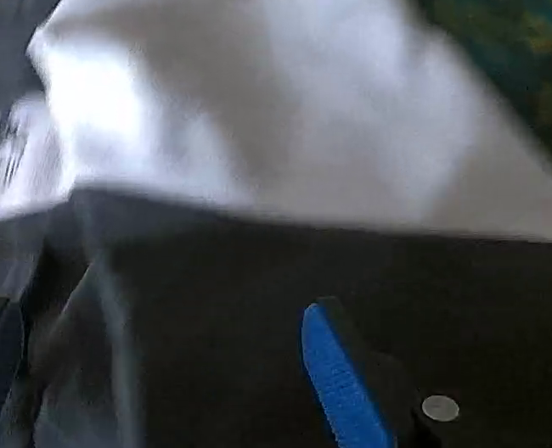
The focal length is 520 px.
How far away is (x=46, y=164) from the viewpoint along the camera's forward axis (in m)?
0.257

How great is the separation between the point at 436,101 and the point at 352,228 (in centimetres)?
5.2

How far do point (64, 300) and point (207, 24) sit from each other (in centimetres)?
12.9

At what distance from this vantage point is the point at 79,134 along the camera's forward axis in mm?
181

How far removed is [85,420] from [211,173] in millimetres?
95

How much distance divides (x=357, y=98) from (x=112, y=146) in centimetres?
8.7

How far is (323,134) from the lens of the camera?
0.169 m

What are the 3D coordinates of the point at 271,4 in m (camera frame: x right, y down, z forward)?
(0.001, -0.086, 0.194)

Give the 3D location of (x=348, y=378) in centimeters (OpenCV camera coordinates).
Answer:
(1.4, 2.9, 9.4)

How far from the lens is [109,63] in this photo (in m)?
0.181

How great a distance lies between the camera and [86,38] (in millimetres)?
186

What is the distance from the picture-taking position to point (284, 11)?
0.192m

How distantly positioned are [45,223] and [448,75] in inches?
7.66

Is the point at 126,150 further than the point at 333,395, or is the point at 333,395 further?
the point at 126,150

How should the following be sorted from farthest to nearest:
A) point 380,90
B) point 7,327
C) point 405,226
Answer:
1. point 380,90
2. point 405,226
3. point 7,327

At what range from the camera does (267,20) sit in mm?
191

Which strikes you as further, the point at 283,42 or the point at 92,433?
the point at 283,42

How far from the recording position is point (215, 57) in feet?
0.604

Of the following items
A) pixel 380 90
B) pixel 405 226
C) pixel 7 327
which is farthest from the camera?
pixel 380 90

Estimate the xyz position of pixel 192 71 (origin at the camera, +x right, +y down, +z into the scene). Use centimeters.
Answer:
(-2.9, -5.5, 18.1)

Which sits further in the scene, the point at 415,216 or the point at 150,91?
the point at 150,91

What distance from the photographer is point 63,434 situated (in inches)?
6.49

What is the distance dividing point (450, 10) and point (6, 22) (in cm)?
25.2
